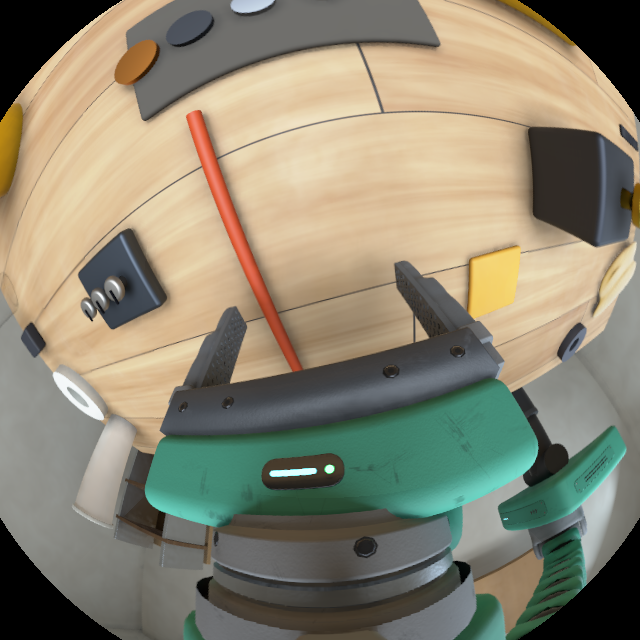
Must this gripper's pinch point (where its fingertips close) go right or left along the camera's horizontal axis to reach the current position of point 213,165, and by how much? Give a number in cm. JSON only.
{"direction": "left", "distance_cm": 6.9}

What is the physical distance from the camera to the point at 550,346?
0.907 ft

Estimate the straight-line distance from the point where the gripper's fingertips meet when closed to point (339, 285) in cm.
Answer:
4.4

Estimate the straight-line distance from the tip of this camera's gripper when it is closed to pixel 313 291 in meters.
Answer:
0.04

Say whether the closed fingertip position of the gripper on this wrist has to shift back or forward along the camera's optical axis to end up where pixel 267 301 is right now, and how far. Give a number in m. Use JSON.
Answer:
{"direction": "forward", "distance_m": 0.031}

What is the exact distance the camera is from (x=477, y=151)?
0.12 meters

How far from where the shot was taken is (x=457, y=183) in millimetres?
138

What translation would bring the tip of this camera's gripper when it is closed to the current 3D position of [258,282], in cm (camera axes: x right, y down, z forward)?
(-4.5, -1.3, 2.0)

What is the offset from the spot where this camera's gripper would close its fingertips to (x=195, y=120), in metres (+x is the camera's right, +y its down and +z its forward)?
(-0.081, -0.119, -0.058)

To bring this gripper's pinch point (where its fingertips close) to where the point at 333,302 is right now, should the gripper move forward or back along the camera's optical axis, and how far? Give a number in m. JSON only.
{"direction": "forward", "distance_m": 0.047}

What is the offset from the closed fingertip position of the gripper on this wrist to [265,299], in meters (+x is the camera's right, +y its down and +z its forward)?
(-0.041, 0.000, 0.029)

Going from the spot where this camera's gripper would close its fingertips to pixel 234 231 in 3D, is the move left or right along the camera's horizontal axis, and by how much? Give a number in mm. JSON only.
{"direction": "left", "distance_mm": 58}

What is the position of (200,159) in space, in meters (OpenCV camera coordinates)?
(-0.082, -0.110, 0.113)

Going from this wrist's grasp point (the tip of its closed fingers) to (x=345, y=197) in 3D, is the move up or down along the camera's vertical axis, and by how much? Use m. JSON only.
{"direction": "up", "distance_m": 0.073}

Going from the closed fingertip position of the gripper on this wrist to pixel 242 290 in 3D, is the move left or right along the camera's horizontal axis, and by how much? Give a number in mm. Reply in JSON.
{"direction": "left", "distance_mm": 64}

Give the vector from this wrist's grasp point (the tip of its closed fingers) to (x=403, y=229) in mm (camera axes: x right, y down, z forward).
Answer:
(70, -56, 11)

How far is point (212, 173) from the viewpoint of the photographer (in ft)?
0.39

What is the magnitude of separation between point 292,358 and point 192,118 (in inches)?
8.82
